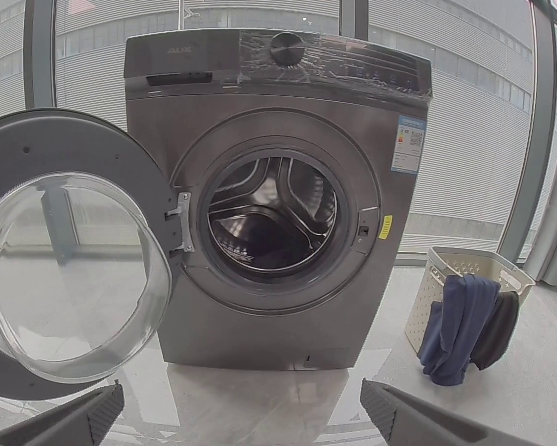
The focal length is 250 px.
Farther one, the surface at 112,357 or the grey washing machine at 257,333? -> The grey washing machine at 257,333
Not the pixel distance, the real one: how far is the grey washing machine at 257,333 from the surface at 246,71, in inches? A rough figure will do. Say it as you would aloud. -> Twenty-three inches
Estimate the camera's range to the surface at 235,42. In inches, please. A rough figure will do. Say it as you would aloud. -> Sixteen inches
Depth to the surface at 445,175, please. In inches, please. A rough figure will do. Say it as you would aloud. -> Fifty-six inches
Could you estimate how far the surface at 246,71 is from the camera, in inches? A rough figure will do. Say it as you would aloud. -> Sixteen inches
